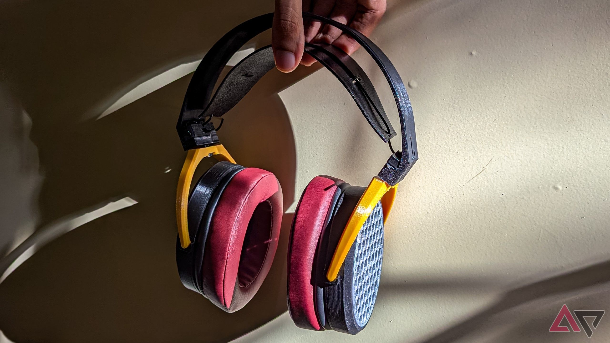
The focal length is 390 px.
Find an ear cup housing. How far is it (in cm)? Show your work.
Position in the image: (355, 269)
Opposite edges: (332, 329), (333, 179)
Apparent size = √((333 − 332)² + (329 − 179)²) = 150 px
True size ≈ 9.9 cm
Depth = focal length × true size / apparent size = 390 × 9.9 / 150 = 25.7 cm
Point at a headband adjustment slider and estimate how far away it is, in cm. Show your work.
Position in the image: (197, 135)
Opposite edges: (180, 136), (217, 135)
Apparent size = √((217 − 180)² + (136 − 135)²) = 37 px
True size ≈ 2.8 cm
Depth = focal length × true size / apparent size = 390 × 2.8 / 37 = 29.5 cm
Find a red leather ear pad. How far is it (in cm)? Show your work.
Position in the image: (307, 249)
Opposite edges: (297, 326), (317, 177)
Apparent size = √((317 − 297)² + (326 − 177)²) = 150 px
True size ≈ 9.8 cm
Depth = focal length × true size / apparent size = 390 × 9.8 / 150 = 25.5 cm
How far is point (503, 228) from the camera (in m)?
0.287
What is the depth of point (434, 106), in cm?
29.4
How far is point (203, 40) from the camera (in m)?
0.359
